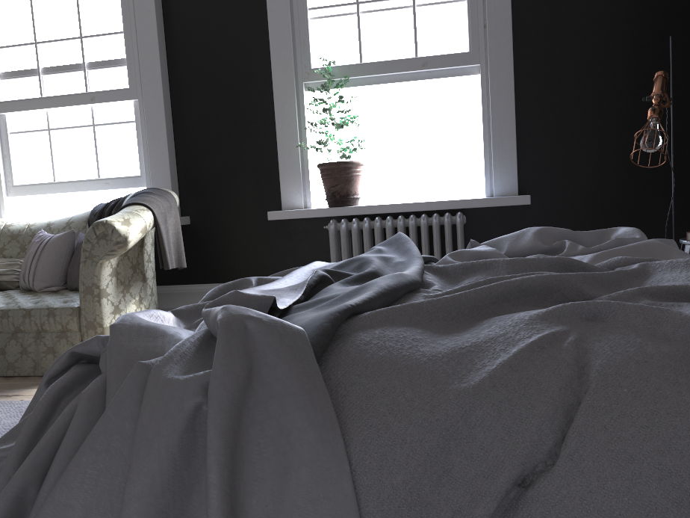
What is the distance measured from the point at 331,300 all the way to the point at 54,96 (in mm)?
4872

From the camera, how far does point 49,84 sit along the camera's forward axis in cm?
565

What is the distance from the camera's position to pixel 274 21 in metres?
5.19

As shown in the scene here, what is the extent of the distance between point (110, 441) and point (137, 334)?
0.28m

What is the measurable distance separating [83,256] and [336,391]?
3180 millimetres

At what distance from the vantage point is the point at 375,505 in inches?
43.9

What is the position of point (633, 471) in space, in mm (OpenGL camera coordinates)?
(469, -345, -1073)

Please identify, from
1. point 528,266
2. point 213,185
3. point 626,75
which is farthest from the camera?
point 213,185

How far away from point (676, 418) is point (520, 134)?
421cm

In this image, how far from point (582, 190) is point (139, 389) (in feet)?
14.5

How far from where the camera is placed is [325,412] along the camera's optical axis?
46.9 inches

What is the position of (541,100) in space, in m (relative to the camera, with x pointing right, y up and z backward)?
(1.47, 1.19, -5.01)

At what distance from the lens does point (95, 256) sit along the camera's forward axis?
13.1 ft

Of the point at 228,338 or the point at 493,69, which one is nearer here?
the point at 228,338

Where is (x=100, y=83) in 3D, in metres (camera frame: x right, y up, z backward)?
(-2.05, 1.47, -5.57)

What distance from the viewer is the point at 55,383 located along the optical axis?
55.5 inches

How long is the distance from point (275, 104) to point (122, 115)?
1385mm

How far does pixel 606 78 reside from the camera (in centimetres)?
492

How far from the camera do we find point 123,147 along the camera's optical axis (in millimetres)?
5645

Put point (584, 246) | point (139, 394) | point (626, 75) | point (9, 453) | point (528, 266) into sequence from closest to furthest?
point (139, 394) → point (9, 453) → point (528, 266) → point (584, 246) → point (626, 75)

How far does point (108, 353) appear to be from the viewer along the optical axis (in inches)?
54.1

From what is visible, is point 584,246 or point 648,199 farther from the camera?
point 648,199
